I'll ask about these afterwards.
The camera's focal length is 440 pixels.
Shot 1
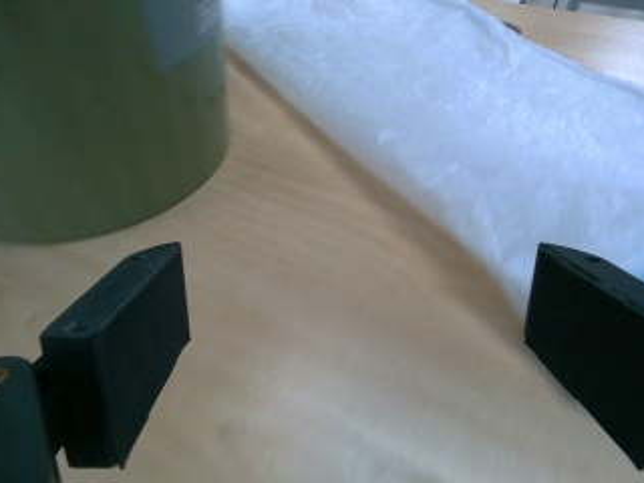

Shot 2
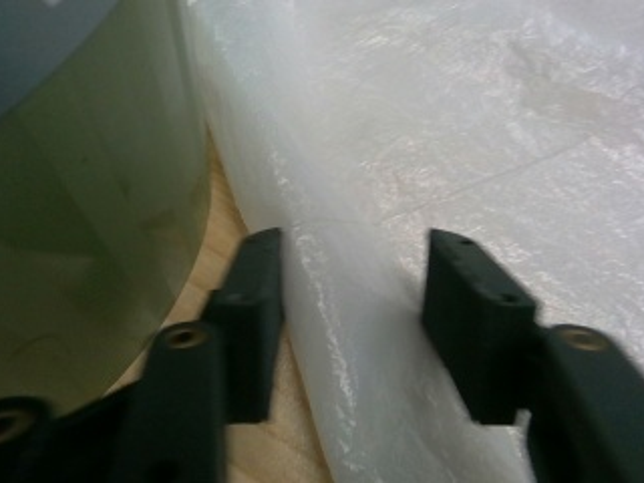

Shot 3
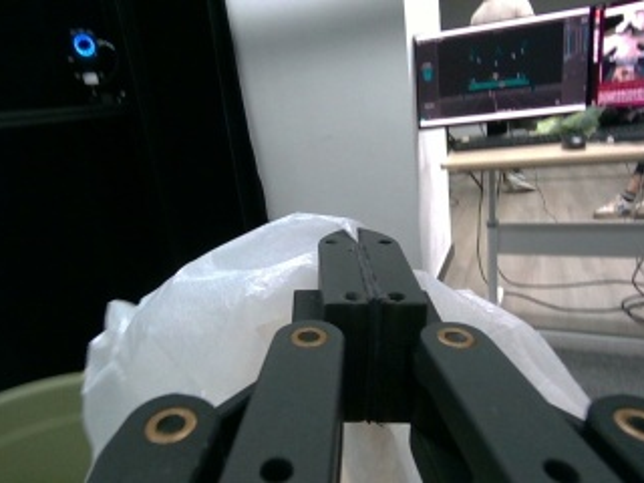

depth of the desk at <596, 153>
1.274 metres.
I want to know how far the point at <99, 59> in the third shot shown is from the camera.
Close to 1.386 metres.
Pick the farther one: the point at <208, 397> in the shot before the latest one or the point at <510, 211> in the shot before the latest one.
I'd go with the point at <510, 211> in the shot before the latest one.
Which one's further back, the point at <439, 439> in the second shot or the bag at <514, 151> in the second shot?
The bag at <514, 151> in the second shot is farther.
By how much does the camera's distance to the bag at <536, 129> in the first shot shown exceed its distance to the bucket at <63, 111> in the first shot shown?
0.107 metres more distance.
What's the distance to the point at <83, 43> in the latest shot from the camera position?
Around 1.340 metres.
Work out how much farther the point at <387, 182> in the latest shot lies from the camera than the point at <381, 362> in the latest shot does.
The point at <387, 182> in the latest shot is 1.751 metres farther back.
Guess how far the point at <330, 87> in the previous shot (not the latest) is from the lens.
Maybe 0.153 metres.
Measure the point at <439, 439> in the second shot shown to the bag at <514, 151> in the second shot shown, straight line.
Roughly 0.097 metres in a straight line.
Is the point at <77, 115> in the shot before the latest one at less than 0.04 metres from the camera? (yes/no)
No
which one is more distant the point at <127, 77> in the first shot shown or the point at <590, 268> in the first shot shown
I think the point at <127, 77> in the first shot shown.
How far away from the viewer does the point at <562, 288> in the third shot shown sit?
It's roughly 2.000 metres from the lens.
